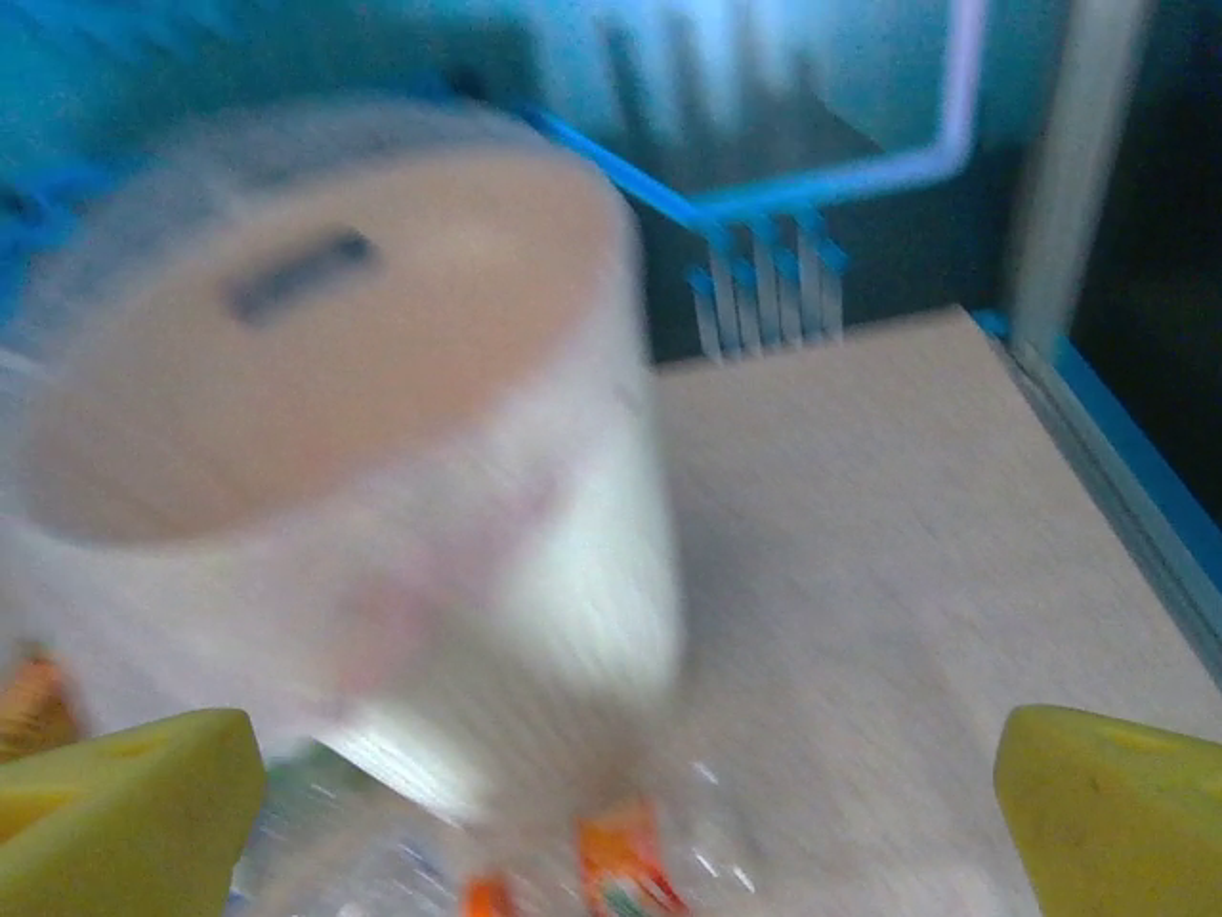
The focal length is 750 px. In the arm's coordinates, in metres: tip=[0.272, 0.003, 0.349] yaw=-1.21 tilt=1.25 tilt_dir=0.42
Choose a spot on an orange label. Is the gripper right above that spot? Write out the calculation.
Orange label: pixel (625, 883)
Spot straight below the gripper: below the image
Error right in the image ≈ -0.058 m
Error up in the image ≈ 0.069 m
Image right, in the arm's axes = (cos(yaw), sin(yaw)) = (cos(-1.21), sin(-1.21)) = (0.353, -0.936)
Image up, in the arm's axes = (-sin(yaw), cos(yaw)) = (0.936, 0.353)
Move = error right × image right + error up × image up = -0.058 × (0.353, -0.936) + 0.069 × (0.936, 0.353) = (0.044, 0.079) m
Target = tip + move = (0.272, 0.003) + (0.044, 0.079) = (0.316, 0.082) m
Distance to move = √(0.044² + 0.079²) = 0.090 m
Lined up (within 0.02 m)? 0.090 ≥ 0.02, so no
